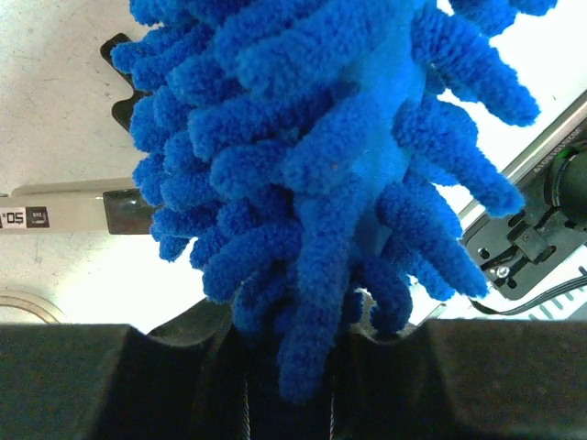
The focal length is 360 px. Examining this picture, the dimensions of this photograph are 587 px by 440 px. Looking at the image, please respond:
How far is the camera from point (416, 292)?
0.283m

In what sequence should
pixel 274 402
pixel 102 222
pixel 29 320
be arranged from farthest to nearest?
1. pixel 29 320
2. pixel 102 222
3. pixel 274 402

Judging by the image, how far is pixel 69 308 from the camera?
0.270 m

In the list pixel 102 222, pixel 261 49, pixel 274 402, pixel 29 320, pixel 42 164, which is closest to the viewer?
pixel 261 49

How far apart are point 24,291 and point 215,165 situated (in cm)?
27.5

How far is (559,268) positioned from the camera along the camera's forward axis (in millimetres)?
282

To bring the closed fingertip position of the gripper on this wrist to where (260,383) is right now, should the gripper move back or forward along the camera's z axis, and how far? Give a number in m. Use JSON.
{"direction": "back", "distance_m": 0.059}

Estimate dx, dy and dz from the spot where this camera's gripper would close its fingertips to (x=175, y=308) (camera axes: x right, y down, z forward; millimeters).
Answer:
(-89, 50, 126)

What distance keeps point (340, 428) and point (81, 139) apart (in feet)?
0.815

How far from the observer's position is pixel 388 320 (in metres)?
0.078

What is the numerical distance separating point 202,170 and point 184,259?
0.660 feet

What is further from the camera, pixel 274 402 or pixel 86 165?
pixel 86 165

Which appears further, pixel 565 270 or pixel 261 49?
pixel 565 270

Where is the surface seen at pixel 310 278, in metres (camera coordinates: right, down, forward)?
(0.003, 0.012, 0.073)

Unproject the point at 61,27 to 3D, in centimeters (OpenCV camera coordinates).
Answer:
(-15.0, -12.4, 23.1)

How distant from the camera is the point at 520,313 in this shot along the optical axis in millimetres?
291

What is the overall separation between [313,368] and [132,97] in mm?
216

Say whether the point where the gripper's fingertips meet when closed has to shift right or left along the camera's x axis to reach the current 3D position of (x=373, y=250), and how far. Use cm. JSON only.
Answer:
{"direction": "right", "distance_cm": 2.0}

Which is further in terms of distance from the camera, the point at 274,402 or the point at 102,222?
the point at 102,222

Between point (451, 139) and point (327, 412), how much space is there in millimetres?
70

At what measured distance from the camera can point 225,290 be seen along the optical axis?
3.09 inches

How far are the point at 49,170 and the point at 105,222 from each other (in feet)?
0.263

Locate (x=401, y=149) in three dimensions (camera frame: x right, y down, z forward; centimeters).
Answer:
(2.3, -1.5, 7.7)

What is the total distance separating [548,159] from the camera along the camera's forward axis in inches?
10.42

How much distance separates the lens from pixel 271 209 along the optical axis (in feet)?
0.252

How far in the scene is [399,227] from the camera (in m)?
0.077

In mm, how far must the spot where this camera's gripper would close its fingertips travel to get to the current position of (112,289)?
183
